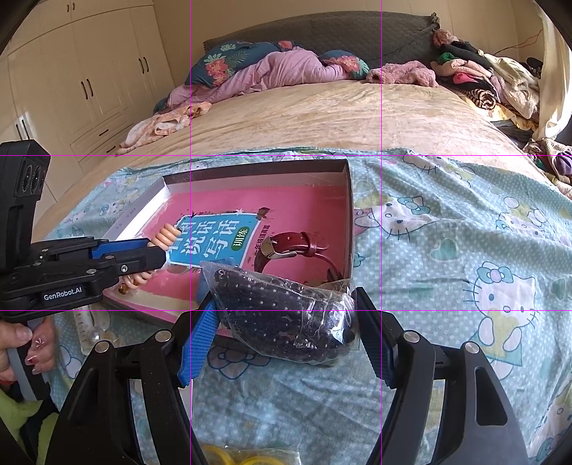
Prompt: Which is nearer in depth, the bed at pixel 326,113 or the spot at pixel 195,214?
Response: The spot at pixel 195,214 is closest.

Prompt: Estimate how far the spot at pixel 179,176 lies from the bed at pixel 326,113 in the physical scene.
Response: It comes to 43.4cm.

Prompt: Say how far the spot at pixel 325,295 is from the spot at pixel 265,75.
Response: Straight line: 147.4cm.

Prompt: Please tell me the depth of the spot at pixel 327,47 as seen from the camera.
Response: Approximately 133.2cm.

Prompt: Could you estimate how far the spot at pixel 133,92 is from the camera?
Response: Approximately 170.4cm.

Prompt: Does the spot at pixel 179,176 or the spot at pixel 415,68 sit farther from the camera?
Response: I'd go with the spot at pixel 415,68.

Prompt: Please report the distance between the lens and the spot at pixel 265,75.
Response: About 116.7cm.

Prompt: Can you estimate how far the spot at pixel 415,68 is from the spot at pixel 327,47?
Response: It's about 75.9cm.

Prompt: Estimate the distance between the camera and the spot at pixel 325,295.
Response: It's 9.9cm away.

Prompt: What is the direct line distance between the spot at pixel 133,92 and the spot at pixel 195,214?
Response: About 257.8cm.

